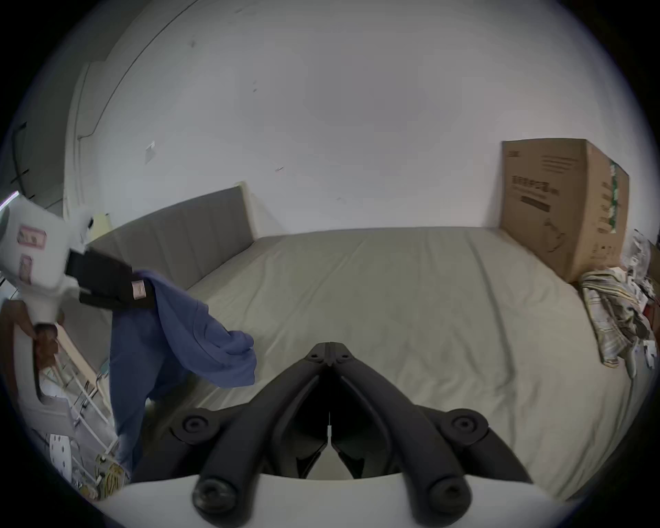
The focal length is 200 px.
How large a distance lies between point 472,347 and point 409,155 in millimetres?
884

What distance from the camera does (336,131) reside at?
0.840 metres

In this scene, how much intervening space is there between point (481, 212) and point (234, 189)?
54.65 inches

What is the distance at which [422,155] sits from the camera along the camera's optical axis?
2.619 feet

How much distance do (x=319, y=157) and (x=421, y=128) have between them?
548mm

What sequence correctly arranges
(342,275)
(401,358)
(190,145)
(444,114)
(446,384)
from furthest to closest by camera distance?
(190,145) → (444,114) → (342,275) → (401,358) → (446,384)

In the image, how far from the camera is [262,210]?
1131 mm

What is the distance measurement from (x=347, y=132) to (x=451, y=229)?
0.715m

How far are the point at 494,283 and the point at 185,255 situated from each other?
1113 mm

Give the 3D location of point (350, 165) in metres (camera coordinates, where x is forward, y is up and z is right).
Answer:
(0.910, 0.503, 0.107)

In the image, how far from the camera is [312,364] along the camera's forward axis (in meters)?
0.085

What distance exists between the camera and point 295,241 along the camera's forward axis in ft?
3.297

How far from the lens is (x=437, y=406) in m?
0.210

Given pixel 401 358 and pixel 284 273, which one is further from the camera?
pixel 284 273

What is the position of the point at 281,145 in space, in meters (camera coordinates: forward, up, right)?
(0.928, 0.655, -0.269)

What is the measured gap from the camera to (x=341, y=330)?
399mm

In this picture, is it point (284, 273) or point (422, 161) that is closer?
point (284, 273)

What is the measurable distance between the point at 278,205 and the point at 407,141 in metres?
0.789

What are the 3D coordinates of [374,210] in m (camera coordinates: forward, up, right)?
(0.986, 0.286, 0.235)

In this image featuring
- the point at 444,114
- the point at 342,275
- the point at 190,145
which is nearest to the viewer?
the point at 342,275

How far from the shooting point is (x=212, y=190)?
1.143 m

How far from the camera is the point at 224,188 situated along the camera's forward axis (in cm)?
111.6

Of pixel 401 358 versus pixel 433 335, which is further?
pixel 433 335
